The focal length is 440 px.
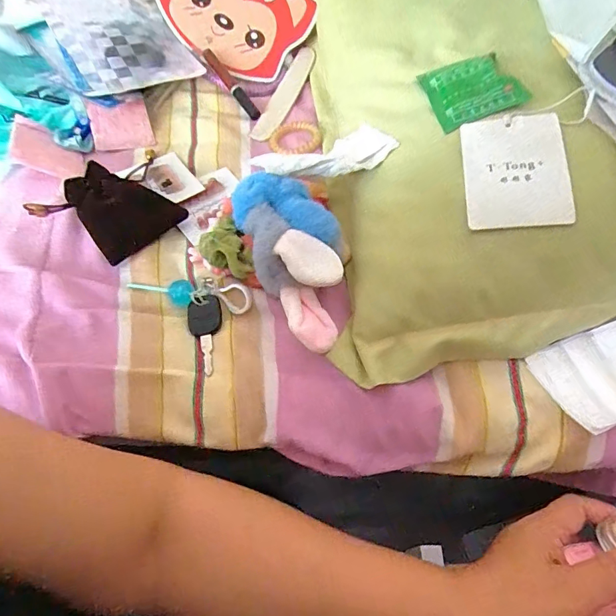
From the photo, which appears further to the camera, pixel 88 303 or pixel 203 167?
pixel 203 167

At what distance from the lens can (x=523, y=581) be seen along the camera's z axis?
25.1 centimetres

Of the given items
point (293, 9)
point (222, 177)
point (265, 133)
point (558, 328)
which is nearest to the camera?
point (558, 328)

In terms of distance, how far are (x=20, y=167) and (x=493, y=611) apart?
20.32 inches

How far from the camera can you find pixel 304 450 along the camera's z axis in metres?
0.306

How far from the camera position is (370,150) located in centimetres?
35.0

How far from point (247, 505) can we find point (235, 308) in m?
0.137

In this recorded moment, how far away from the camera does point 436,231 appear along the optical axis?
303 mm

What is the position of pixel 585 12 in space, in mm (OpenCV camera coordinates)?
(237, -252, 372)

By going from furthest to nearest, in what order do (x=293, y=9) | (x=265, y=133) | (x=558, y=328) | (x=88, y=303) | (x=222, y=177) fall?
(x=293, y=9)
(x=265, y=133)
(x=222, y=177)
(x=88, y=303)
(x=558, y=328)

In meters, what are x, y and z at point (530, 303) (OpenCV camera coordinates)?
(0.150, -0.003, 0.294)

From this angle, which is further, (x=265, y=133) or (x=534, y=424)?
(x=265, y=133)

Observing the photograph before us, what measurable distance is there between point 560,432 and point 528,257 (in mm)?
125

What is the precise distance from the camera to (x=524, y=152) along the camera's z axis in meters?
0.300

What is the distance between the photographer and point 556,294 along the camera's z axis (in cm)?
29.0

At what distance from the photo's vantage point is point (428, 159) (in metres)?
0.328

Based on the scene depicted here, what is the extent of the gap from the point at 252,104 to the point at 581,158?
0.342m

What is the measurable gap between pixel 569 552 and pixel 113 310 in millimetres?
359

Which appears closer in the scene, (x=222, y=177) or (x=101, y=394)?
(x=101, y=394)

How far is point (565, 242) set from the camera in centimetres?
27.9

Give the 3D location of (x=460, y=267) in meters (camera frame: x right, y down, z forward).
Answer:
(0.101, -0.027, 0.290)

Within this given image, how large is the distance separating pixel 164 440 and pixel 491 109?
0.341 meters

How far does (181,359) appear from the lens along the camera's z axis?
0.316 m
